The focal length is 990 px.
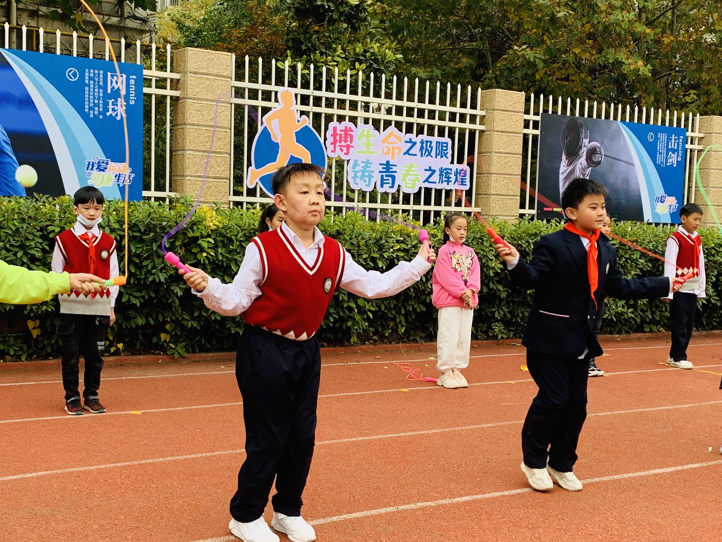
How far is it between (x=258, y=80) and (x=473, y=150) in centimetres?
340

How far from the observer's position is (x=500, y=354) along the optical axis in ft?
37.9

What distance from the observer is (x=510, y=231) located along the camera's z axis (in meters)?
12.4

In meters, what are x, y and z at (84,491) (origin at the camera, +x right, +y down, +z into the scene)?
(-1.52, 1.21, 5.41)

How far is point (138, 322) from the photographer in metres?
9.65

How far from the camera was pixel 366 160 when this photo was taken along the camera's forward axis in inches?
487

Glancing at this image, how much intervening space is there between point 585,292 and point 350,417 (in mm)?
2662

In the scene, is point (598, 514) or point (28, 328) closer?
point (598, 514)

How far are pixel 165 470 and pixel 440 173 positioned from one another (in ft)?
25.8

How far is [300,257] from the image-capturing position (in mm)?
4525

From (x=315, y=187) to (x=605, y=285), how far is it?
2.08 metres

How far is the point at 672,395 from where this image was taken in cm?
917

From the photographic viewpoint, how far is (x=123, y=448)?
6429mm

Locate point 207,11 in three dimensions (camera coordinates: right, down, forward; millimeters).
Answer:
(-3731, -6284, 24374)

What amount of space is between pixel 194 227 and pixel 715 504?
611cm

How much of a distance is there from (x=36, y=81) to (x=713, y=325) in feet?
32.9

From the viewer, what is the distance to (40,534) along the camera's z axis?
4.65 metres

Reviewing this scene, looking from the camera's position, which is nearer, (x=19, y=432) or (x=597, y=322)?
(x=597, y=322)

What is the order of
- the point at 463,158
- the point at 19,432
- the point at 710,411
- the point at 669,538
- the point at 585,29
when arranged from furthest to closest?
the point at 585,29 → the point at 463,158 → the point at 710,411 → the point at 19,432 → the point at 669,538

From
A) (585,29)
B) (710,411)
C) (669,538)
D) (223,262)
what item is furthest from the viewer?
(585,29)

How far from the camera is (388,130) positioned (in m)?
12.5

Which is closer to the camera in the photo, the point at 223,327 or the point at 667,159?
the point at 223,327

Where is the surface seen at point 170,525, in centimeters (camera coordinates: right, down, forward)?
(-94, 126, 487)
